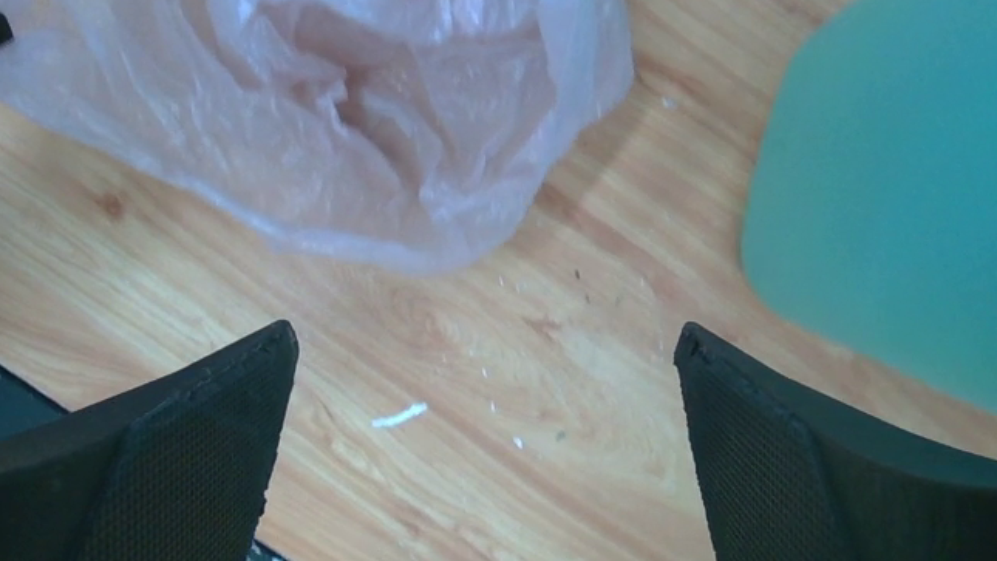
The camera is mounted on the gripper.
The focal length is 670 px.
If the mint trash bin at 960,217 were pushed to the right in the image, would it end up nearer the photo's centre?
no

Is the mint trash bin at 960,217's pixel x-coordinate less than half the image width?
no

